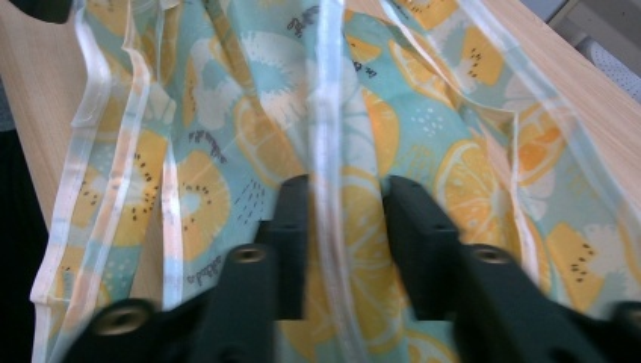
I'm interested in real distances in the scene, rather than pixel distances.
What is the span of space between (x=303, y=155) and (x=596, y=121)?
39.5 centimetres

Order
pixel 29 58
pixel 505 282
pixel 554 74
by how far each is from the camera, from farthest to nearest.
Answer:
pixel 554 74 > pixel 29 58 > pixel 505 282

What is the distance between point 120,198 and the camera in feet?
0.550

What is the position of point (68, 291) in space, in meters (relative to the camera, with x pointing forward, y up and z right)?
(0.145, -0.049, -0.111)

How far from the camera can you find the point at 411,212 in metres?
0.083

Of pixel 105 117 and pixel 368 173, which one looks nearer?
pixel 368 173

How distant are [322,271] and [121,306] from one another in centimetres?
4.9

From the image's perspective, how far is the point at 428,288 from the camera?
7.7 cm

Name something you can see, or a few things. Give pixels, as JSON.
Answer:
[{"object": "cloth", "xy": [424, 82]}]

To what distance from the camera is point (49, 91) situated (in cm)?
21.0

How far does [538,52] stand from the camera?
0.411 metres

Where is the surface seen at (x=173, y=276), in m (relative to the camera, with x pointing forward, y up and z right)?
(0.163, -0.047, -0.073)

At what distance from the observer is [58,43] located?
0.755 ft

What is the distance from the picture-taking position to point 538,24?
0.451 meters

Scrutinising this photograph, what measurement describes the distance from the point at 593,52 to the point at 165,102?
202.8 centimetres

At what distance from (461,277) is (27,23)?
0.317 m

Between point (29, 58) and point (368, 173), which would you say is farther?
point (29, 58)

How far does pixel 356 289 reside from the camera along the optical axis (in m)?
0.092
